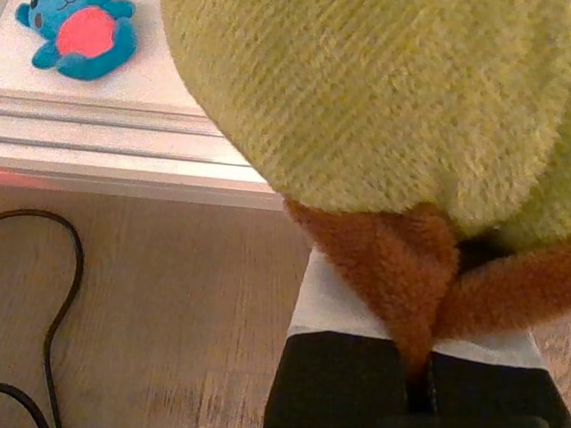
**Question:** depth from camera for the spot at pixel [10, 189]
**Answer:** about 77.8 centimetres

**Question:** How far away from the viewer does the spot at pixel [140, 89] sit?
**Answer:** about 74.4 centimetres

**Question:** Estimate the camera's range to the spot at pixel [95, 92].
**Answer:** about 74.4 centimetres

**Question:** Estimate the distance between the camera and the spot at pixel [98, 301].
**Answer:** about 71.6 centimetres

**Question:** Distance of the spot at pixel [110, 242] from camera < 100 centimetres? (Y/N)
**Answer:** Y

